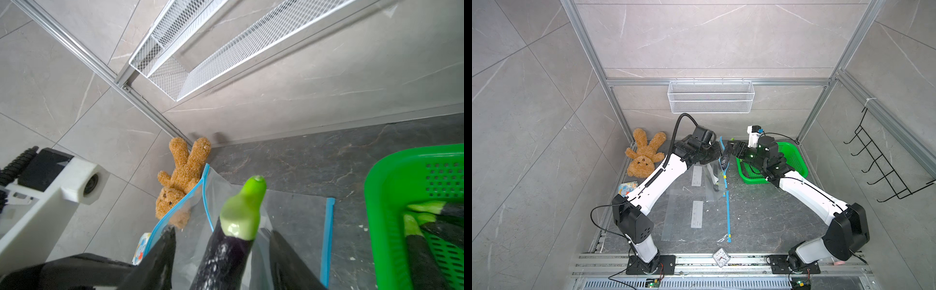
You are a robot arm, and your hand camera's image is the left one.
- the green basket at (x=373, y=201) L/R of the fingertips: Right
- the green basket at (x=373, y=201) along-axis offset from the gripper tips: 0.10 meters
